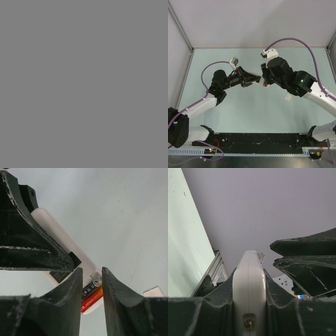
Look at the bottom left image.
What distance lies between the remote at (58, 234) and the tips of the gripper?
roughly 2.2 inches
